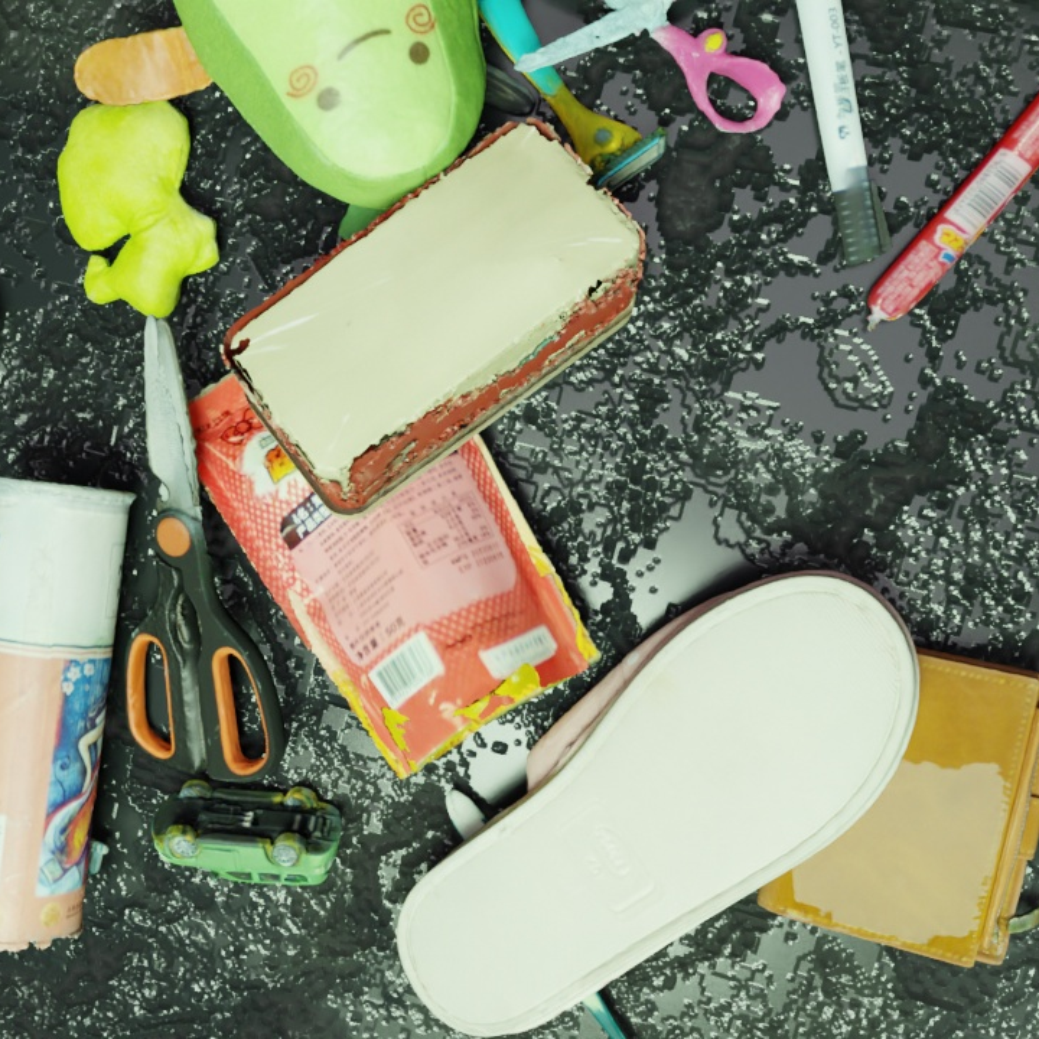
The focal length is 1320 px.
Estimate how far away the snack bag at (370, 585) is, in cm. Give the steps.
Edge pixels: (225, 377), (451, 749)
True size across the line of sight ≈ 20.0 cm
Apparent size = √((451 - 225)² + (749 - 377)²) = 435 px
Depth = focal length × true size / apparent size = 1320 × 20.0 / 435 = 60.7 cm
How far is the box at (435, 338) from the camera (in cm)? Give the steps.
Edge pixels: (280, 448), (617, 199)
True size across the line of sight ≈ 17.5 cm
Apparent size = √((617 - 280)² + (448 - 199)²) = 419 px
Depth = focal length × true size / apparent size = 1320 × 17.5 / 419 = 55.1 cm
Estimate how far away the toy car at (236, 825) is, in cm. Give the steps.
Edge pixels: (153, 826), (340, 839)
True size across the line of sight ≈ 9.1 cm
Apparent size = √((340 - 153)² + (839 - 826)²) = 187 px
Depth = focal length × true size / apparent size = 1320 × 9.1 / 187 = 64.2 cm
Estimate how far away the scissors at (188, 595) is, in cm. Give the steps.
Edge pixels: (146, 318), (276, 766)
True size across the line of sight ≈ 21.8 cm
Apparent size = √((276 - 146)² + (766 - 318)²) = 466 px
Depth = focal length × true size / apparent size = 1320 × 21.8 / 466 = 61.8 cm
